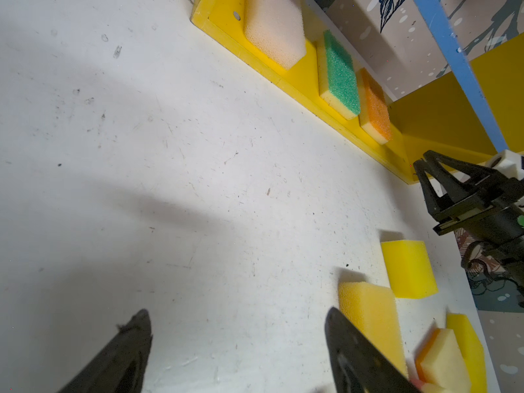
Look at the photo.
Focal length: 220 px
Turning the camera which way, left or right, would succeed in moving the yellow sponge located at (409, 271) toward the centre of the frame?
Answer: right
After a horizontal flip of the picture, would the yellow sponge located at (409, 271) sit further to the right or left than the white sponge located at (274, 25)?
Answer: left
With col = int(2 * x / width), which index would the orange-topped sponge located at (374, 121) get, column 1 or column 0?
Answer: column 1
In a nearest-first ordering of the orange-topped sponge located at (374, 121) and the white sponge located at (274, 25) by distance from the camera, would placing the white sponge located at (274, 25) first be wrong or correct?
Answer: correct
If the white sponge located at (274, 25) were moved halfway toward the orange-topped sponge located at (374, 121), would it then be right of the orange-topped sponge located at (374, 121) in the camera's view?
Answer: no
